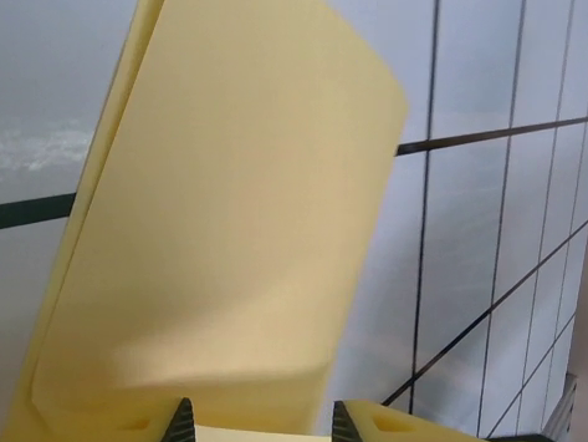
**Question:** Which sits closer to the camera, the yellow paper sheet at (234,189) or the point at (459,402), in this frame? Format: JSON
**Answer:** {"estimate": "yellow paper sheet at (234,189)"}

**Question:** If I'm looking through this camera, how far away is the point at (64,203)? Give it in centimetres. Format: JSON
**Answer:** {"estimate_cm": 8.2}

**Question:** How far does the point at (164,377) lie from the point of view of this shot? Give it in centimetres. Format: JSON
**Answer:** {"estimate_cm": 10.5}

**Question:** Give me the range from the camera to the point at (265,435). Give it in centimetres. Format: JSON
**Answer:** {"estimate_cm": 13.7}

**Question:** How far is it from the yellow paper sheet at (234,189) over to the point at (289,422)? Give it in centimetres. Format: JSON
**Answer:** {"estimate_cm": 7.5}

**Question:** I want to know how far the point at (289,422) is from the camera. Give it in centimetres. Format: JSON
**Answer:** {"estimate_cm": 14.5}

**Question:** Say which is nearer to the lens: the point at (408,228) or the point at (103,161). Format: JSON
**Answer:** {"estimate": "point at (103,161)"}

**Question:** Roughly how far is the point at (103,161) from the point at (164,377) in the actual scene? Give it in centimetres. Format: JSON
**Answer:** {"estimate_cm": 4.9}

